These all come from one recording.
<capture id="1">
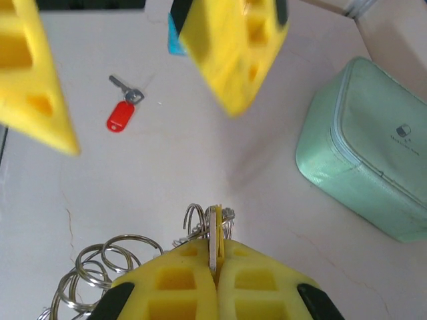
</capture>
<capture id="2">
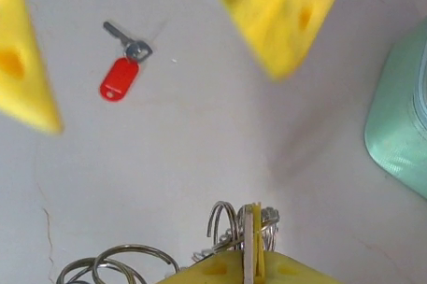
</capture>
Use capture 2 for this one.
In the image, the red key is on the left.
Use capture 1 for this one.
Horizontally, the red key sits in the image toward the left.
